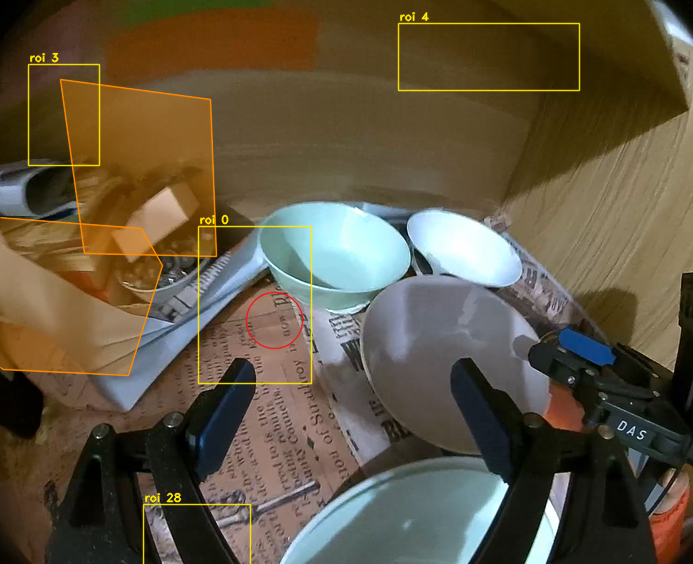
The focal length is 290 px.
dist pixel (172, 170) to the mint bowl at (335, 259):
20.6 centimetres
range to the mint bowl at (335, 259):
31.8 centimetres
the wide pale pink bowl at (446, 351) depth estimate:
24.5 centimetres
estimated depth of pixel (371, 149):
29.6 centimetres
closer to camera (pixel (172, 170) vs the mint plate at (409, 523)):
the mint plate at (409, 523)
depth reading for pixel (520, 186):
35.5 centimetres
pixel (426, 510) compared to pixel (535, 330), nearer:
pixel (426, 510)
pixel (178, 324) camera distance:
21.1 centimetres
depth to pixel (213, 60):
17.7 centimetres
